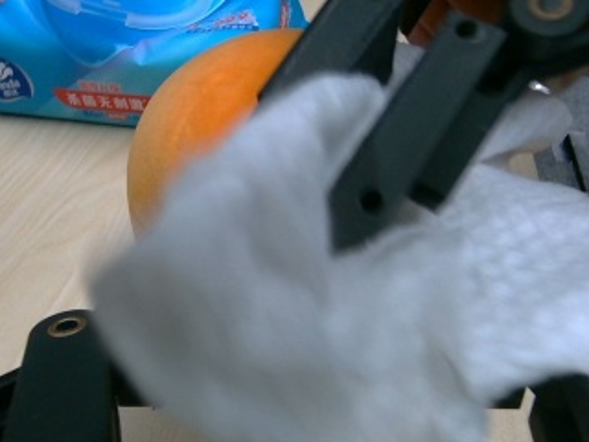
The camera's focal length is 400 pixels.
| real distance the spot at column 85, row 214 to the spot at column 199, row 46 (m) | 0.108 |
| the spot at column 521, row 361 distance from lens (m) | 0.060 |
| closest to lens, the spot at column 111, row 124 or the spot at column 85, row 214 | spot at column 85, row 214 |
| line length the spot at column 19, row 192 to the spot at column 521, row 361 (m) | 0.244 |
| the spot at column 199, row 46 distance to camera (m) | 0.210 |
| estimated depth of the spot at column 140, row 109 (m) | 0.233 |
